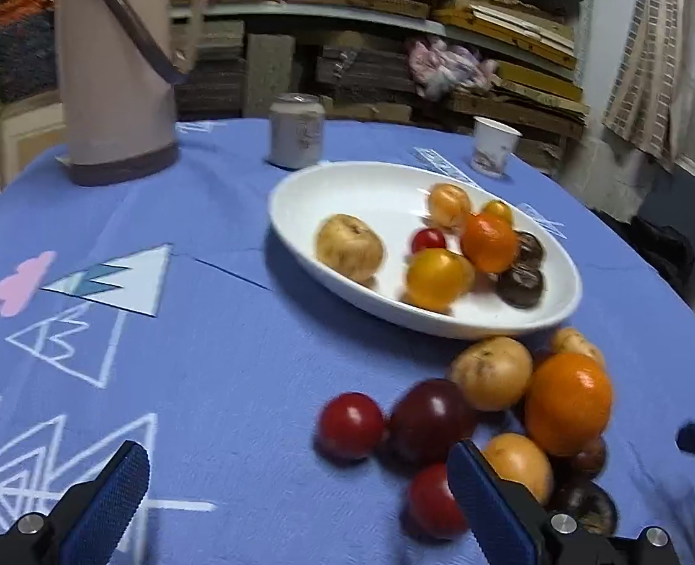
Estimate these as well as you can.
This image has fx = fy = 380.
[request] Taking depth into account, what's the distance between the surface at (x=209, y=213) and the blue tablecloth near (x=205, y=362)? Give it in centimeters. Number only.
[reply] 18.5
[request] Along the viewing direction, how far away is the white plate near (x=428, y=321)? Give it in centimeters. Number only.
[reply] 20.0
[request] Tell me the distance between the surface at (x=388, y=49) and the white plate near (x=428, y=321). Give it in centimeters. Number only.
[reply] 147.9
[request] Check which of the blue tablecloth near (x=205, y=362) and the surface at (x=74, y=497) is farther from the camera.
[reply] blue tablecloth near (x=205, y=362)
[request] In terms of distance to the camera, which is greater: the surface at (x=277, y=74) or the surface at (x=5, y=400)?
[reply] surface at (x=277, y=74)
[request] quick check: the surface at (x=278, y=547) or the surface at (x=560, y=377) closer to cam?
[reply] surface at (x=278, y=547)
[request] Say the depth of the surface at (x=388, y=49). Give it in centimeters. Number only.
[reply] 131.9
